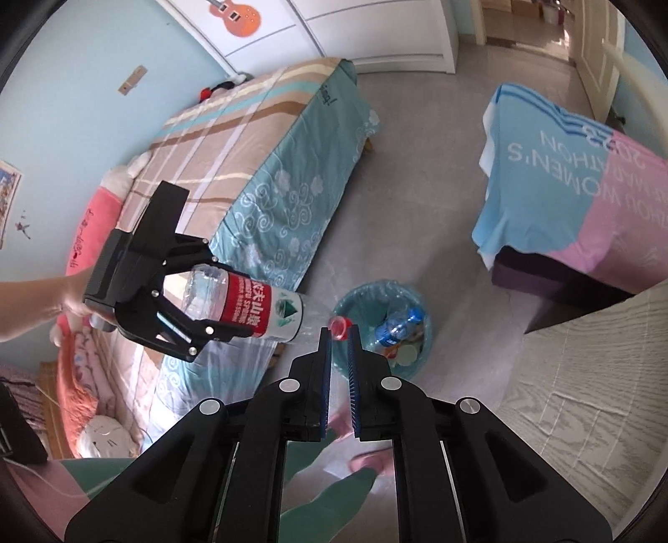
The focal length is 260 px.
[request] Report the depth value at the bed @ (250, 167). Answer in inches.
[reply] 23.6 in
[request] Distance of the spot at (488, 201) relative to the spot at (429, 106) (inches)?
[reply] 34.3 in
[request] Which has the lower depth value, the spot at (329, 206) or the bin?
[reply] The bin
